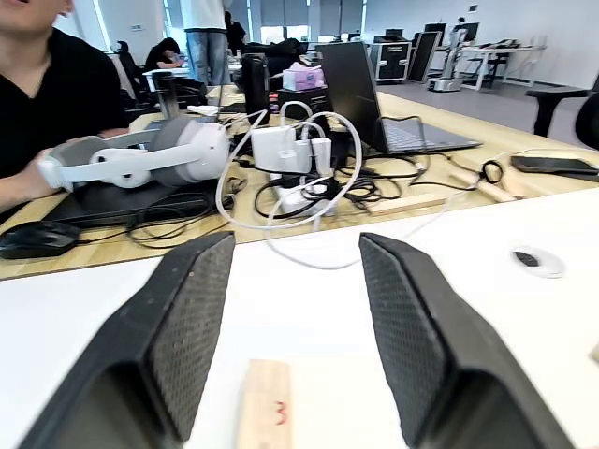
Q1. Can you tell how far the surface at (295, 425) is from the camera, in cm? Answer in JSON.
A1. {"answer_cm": 18.2}

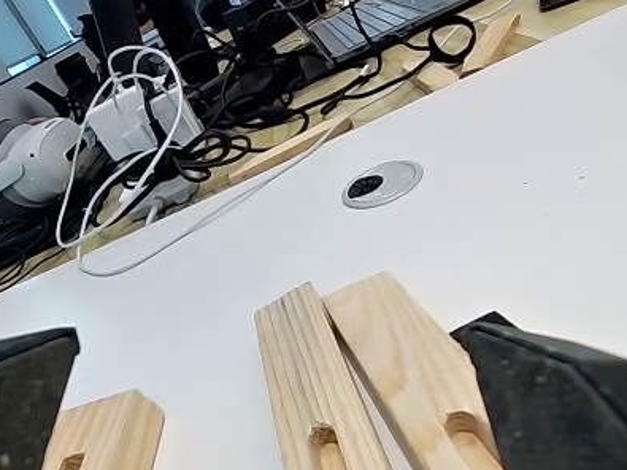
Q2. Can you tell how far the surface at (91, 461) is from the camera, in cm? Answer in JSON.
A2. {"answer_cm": 19.2}

